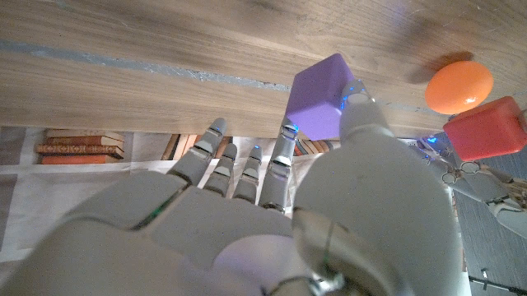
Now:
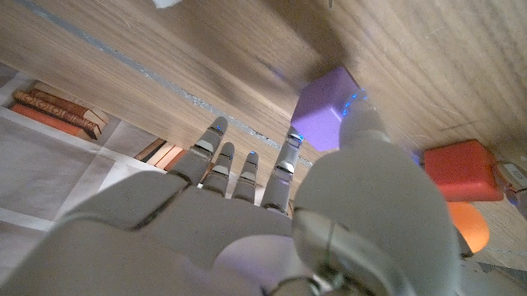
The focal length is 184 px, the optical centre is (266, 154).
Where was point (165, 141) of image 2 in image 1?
[178, 134]
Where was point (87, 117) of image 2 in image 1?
[105, 143]
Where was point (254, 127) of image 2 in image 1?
[261, 77]
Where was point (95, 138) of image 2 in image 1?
[121, 158]
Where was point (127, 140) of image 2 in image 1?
[147, 147]
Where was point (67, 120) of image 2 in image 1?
[90, 153]
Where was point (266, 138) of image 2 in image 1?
[274, 84]
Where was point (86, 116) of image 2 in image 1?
[103, 142]
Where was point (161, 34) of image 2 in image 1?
[159, 20]
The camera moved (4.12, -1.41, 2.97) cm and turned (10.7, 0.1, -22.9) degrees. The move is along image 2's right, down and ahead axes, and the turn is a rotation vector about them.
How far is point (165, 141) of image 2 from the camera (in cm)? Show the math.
Match in image 1: (178, 134)
Lens distortion: small
Without the rotation = (178, 134) rotated by (-10.7, -0.1, 22.9) degrees = (187, 135)
Parallax in x = 187 - 165 = 22 px
Pixels from centre = 187 - 266 = -79 px
Depth = (focal length × move right - pixels from centre × move ahead) / parallax = (184 × 4.12 - (-79) × 2.97) / 22 = (758.08 - (-234.63)) / 22 = 992.71 / 22 = 45.1 cm
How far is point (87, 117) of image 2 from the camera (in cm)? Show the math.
Match in image 1: (105, 143)
Lens distortion: small
Without the rotation = (105, 143) rotated by (-10.7, -0.1, 22.9) degrees = (118, 116)
Parallax in x = 118 - 87 = 31 px
Pixels from centre = 118 - 266 = -148 px
Depth = (focal length × move right - pixels from centre × move ahead) / parallax = (184 × 4.12 - (-148) × 2.97) / 31 = (758.08 - (-439.56)) / 31 = 1197.64 / 31 = 38.6 cm
